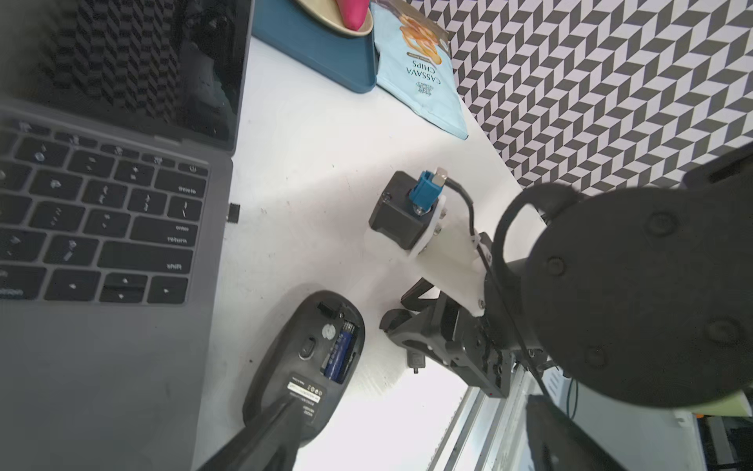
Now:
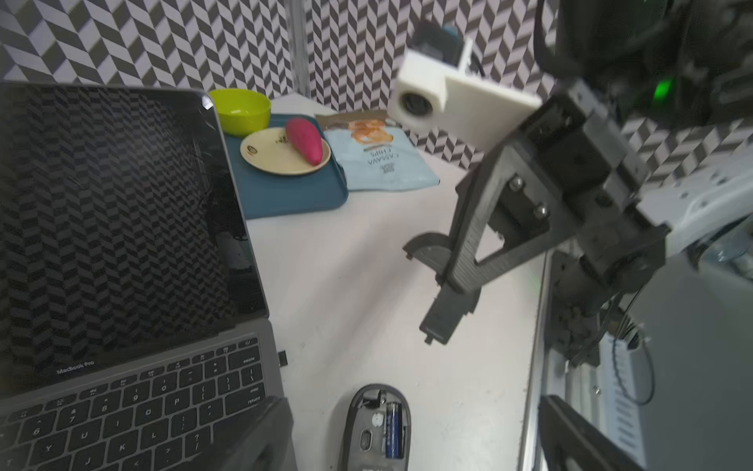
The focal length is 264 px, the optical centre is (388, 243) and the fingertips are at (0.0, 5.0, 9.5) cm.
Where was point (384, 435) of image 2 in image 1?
[329, 351]
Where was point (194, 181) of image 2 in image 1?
out of view
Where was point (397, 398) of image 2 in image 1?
[357, 320]
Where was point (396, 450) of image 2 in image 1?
[336, 372]
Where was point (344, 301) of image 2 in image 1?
[329, 189]
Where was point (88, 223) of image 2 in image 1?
out of view
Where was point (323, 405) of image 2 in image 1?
[266, 291]
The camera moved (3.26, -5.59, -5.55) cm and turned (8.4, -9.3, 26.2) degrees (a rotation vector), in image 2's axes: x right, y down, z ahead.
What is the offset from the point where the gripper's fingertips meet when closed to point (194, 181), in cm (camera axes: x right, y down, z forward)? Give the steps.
Same point in image 1: out of view, so can't triangulate
Depth ≈ 22.1 cm
Right of the camera ≈ -16.4 cm
Down from the camera ≈ -4.9 cm
Offset = (right, down, depth) - fingertips = (-16.4, -4.9, 22.1) - (0.0, 5.0, 9.5) = (-16.4, -9.9, 12.6) cm
Is that point where the fingertips would close? no
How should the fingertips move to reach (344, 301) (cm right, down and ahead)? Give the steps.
Same point in image 1: (329, 189)
Lens distortion: small, but non-square pixels can throw off triangulation
Depth ≈ 33.1 cm
Right of the camera ≈ -5.5 cm
Down from the camera ≈ 6.7 cm
Offset = (right, down, depth) - fingertips = (-5.5, 6.7, 33.1) - (0.0, 5.0, 9.5) = (-5.5, 1.7, 23.6) cm
Is that point where the fingertips would close? no
